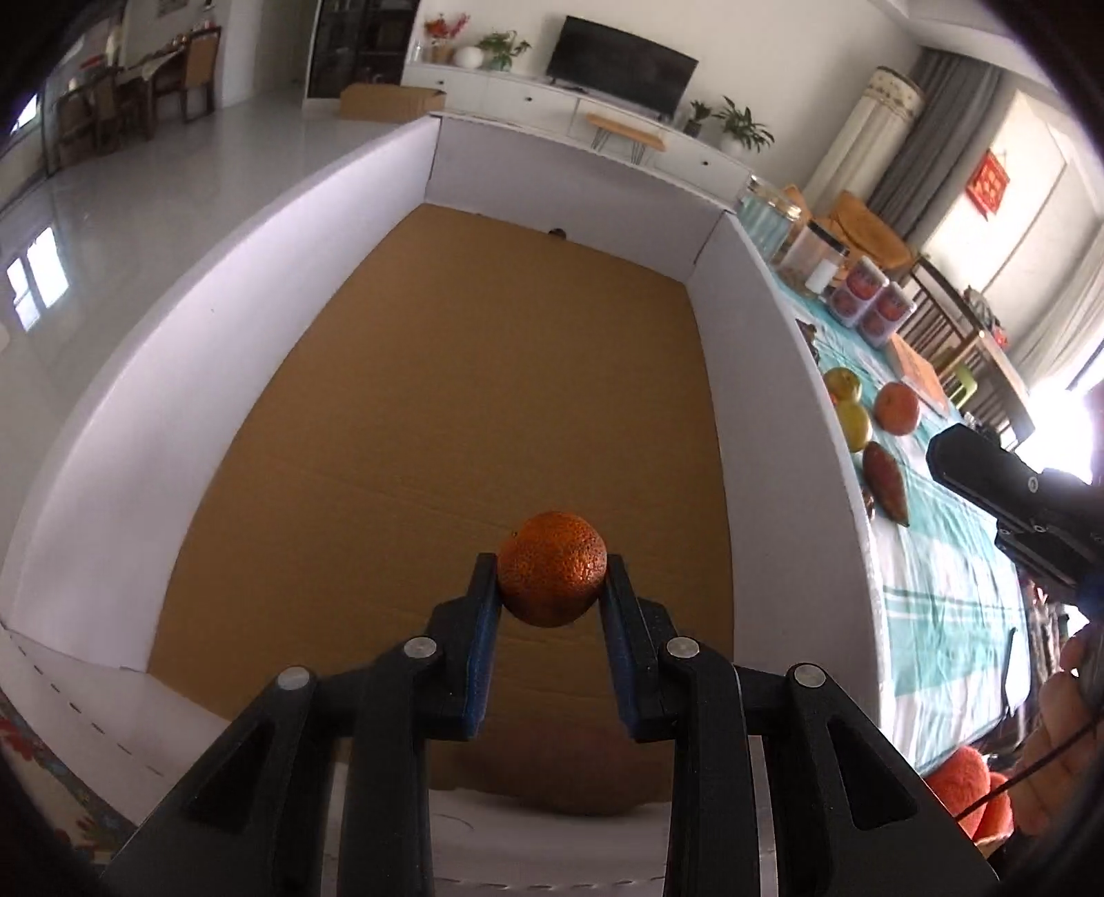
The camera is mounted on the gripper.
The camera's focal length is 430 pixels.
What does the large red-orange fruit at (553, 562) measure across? I'd say 3.1 centimetres.
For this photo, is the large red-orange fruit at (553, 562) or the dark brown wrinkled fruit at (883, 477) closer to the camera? The large red-orange fruit sits closer.
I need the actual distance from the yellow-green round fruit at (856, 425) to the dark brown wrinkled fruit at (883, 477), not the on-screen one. They're about 6.0 centimetres apart.
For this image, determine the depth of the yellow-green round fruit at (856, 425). Around 31.8 centimetres.
